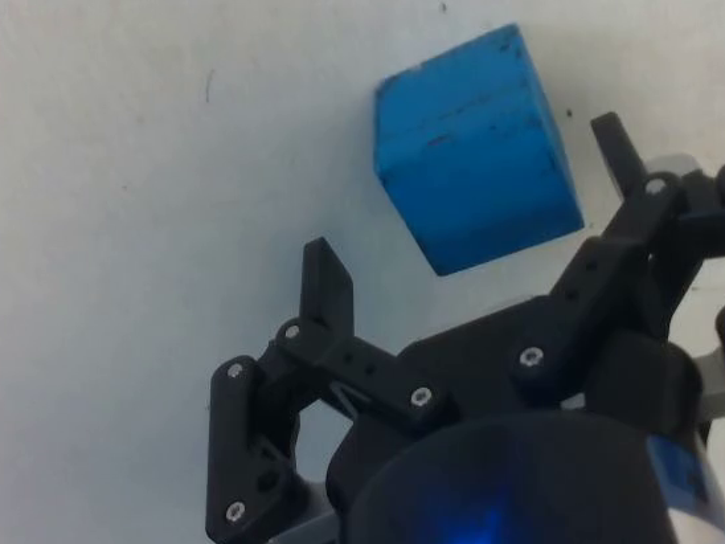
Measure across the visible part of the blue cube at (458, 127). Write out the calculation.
Actual span ≈ 6.7 cm
Endpoints: (432, 58), (505, 254)
Span in pixels = √((505 − 432)² + (254 − 58)²) = 209 px
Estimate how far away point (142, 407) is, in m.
0.40
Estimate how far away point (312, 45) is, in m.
0.26
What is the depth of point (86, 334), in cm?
36.0
